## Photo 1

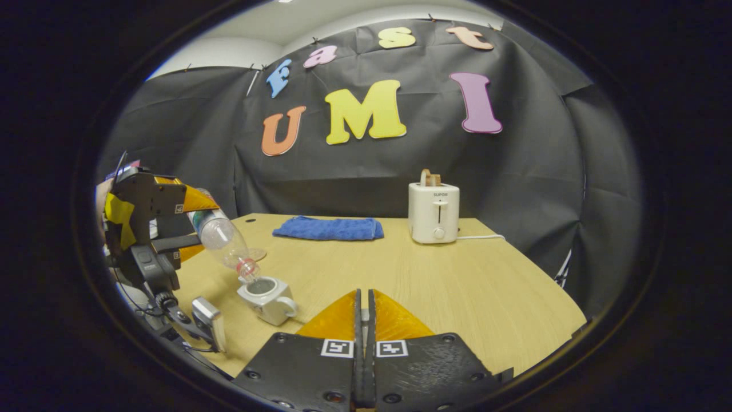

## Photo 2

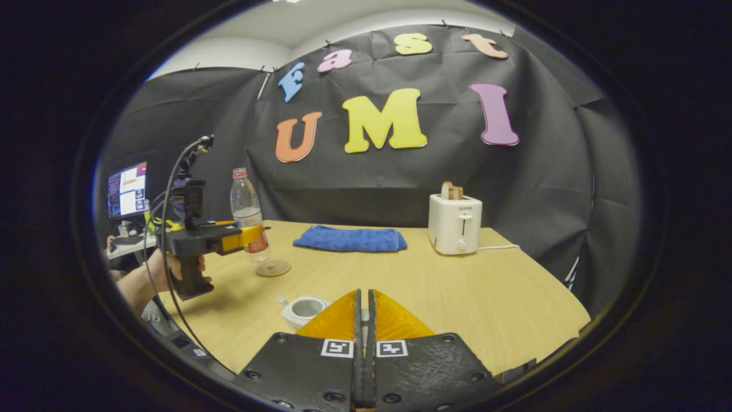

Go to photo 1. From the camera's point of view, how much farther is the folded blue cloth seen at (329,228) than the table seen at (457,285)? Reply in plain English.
Depth-wise, the folded blue cloth seen at (329,228) exceeds the table seen at (457,285) by 30.5 cm.
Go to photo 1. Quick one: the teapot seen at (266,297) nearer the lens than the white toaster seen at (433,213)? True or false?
True.
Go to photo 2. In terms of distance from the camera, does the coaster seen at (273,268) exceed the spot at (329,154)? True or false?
False.
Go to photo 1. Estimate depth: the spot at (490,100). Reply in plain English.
The scene depth at the spot at (490,100) is 41.1 cm.
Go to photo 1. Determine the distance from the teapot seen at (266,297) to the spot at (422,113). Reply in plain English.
distance from the teapot seen at (266,297) to the spot at (422,113) is roughly 72.0 cm
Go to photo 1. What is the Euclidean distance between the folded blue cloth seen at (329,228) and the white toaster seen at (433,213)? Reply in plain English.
The distance separating the folded blue cloth seen at (329,228) and the white toaster seen at (433,213) is roughly 32.2 cm.
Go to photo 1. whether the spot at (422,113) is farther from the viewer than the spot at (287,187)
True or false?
False.
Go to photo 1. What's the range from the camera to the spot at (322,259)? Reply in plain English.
The distance from the camera to the spot at (322,259) is 39.6 cm.
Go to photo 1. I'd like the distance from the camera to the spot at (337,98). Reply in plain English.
In camera coordinates, the spot at (337,98) has a depth of 66.5 cm.
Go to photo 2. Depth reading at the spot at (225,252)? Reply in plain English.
In camera coordinates, the spot at (225,252) has a depth of 21.3 cm.
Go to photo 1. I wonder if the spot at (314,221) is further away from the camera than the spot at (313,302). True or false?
True.
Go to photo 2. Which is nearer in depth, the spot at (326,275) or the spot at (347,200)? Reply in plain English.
Comparing the spot at (326,275) and the spot at (347,200), the smaller distance from the camera belongs to the spot at (326,275).
